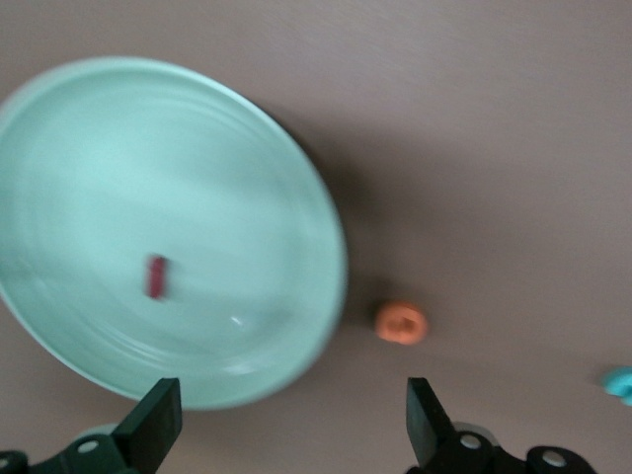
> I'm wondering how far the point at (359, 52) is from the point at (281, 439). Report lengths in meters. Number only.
0.257
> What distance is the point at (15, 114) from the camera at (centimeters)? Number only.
18.1
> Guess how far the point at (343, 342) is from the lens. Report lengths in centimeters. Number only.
24.2
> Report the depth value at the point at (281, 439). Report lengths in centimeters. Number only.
27.7
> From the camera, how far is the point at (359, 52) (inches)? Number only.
7.2
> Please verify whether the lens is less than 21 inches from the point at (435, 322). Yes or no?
Yes
